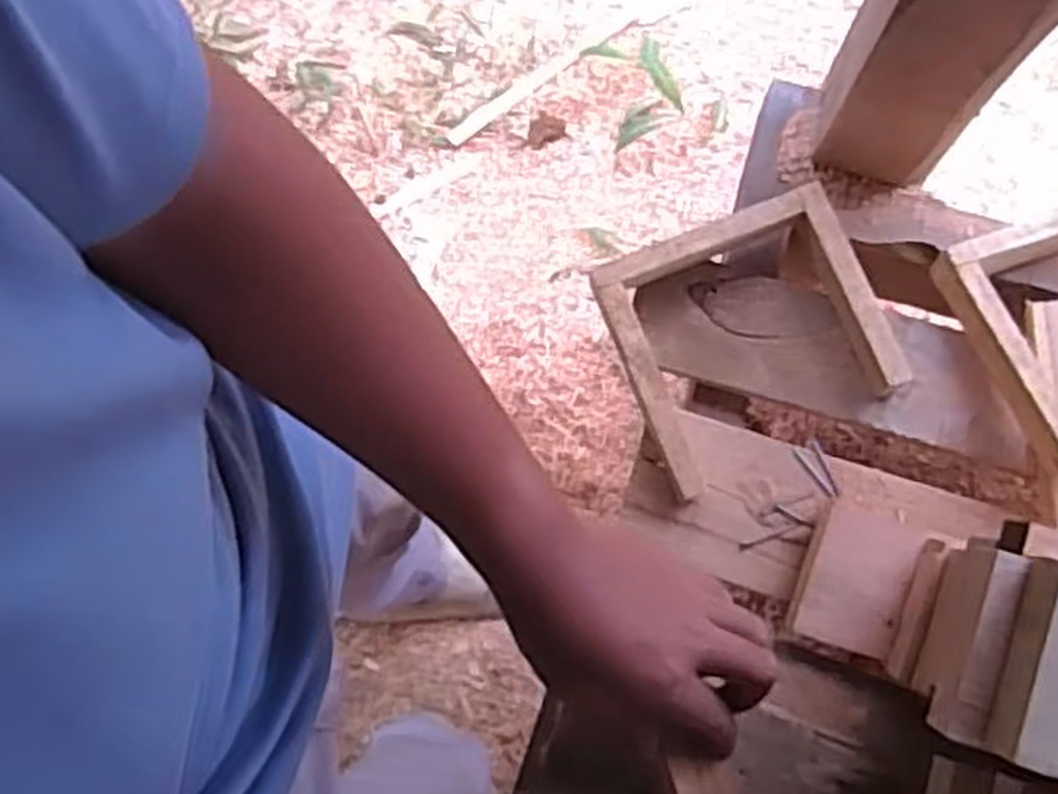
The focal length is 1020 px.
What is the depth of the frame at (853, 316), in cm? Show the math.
Endpoints: (631, 393), (867, 280)
Actual size ≈ 15.9 cm
Size in pixels = √((867 - 631)² + (393 - 280)²) = 262 px
Depth = focal length × actual size / size in pixels = 1020 × 15.9 / 262 = 61.9 cm
